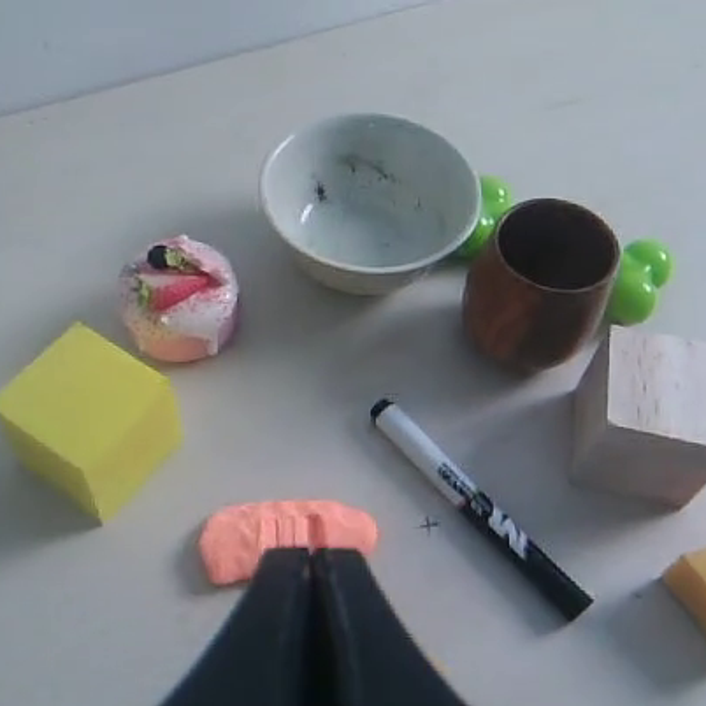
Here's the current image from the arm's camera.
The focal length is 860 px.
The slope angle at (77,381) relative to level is 0°.
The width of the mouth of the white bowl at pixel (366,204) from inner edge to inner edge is 11.8 centimeters.
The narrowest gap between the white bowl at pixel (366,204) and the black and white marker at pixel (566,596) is 5.8 centimeters.
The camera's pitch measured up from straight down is 35°.
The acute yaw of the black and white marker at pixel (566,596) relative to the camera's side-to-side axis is 49°.
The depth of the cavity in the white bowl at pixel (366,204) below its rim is 4.8 centimeters.
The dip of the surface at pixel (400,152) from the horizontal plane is 68°.
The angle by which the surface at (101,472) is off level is 90°.
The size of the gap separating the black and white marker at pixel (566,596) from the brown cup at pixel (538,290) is 5.5 centimeters.
